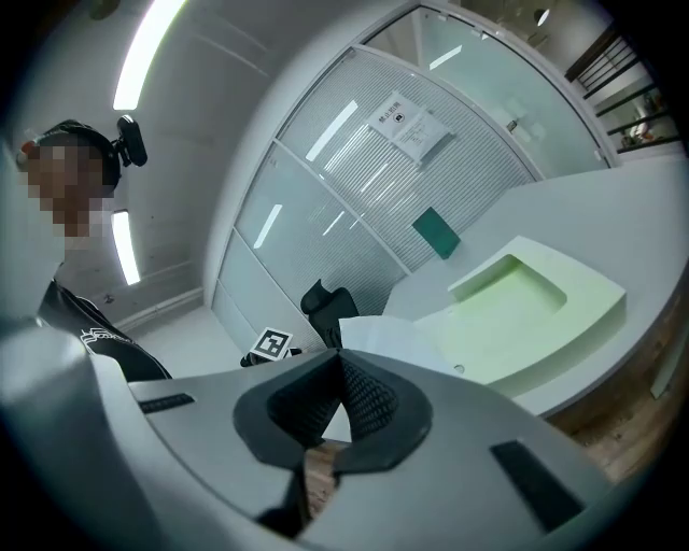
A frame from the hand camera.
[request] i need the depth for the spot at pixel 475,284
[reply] 370 millimeters
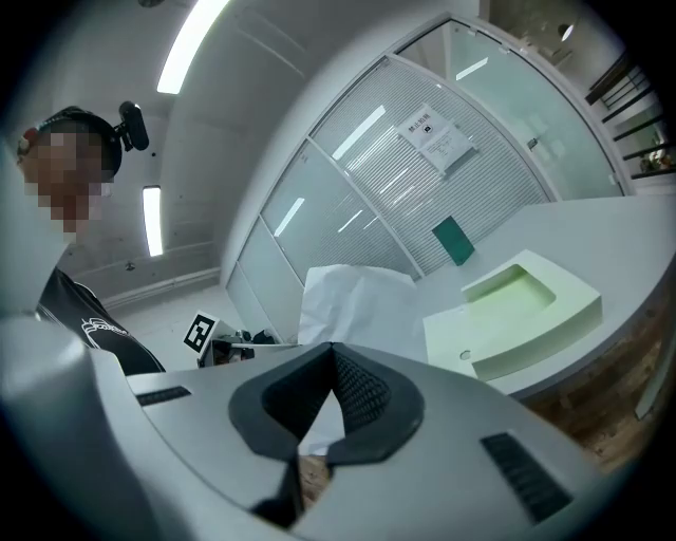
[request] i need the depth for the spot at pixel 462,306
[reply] 451 millimeters
